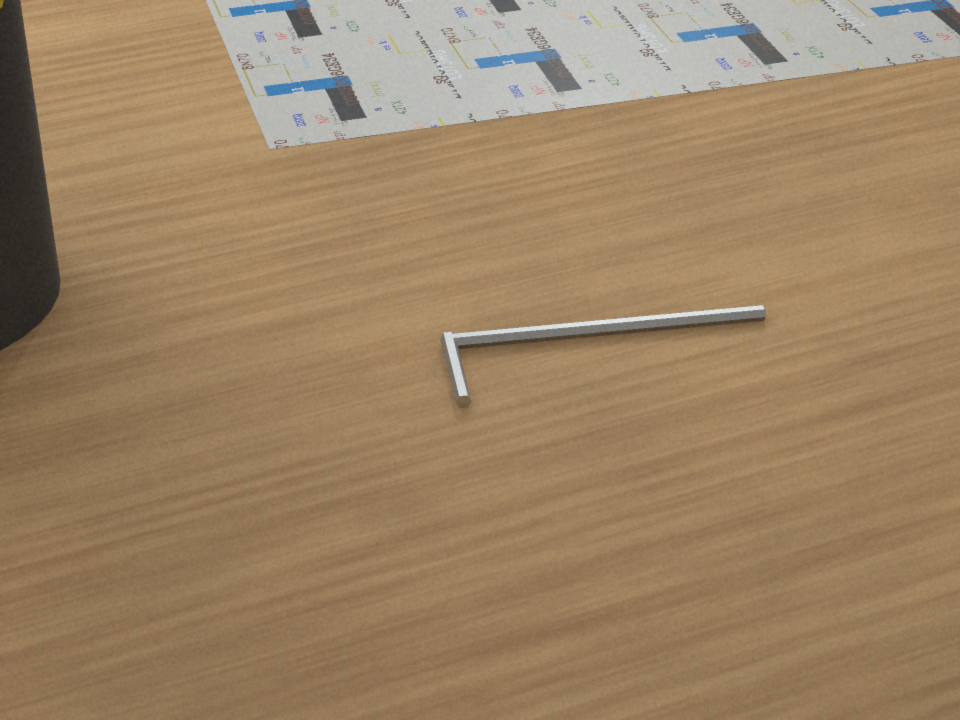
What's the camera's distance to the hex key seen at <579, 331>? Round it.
54 cm

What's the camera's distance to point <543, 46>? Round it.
71 cm

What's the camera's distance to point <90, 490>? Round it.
49 cm

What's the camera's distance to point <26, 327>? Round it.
55 cm

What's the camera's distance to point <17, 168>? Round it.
54 cm

